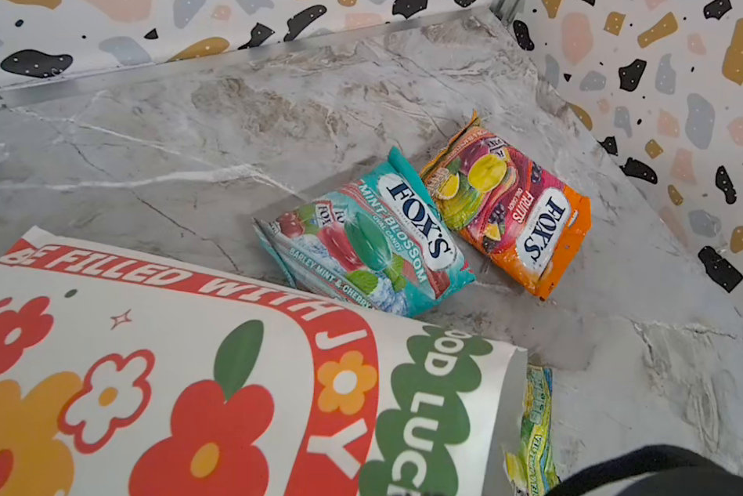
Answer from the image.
- If the image were rotated a full 360 degrees, which side would the orange packet at (510, 207) be on, right or left?
- Right.
- Turn the picture a full 360 degrees. Is the teal packet at (364, 246) now to the right or left of the orange packet at (510, 207)?
- Left.
- Tapping the flower-printed paper bag at (98, 490) on its right edge sends it which way, away from the centre or toward the centre of the image?
- Away from the centre.
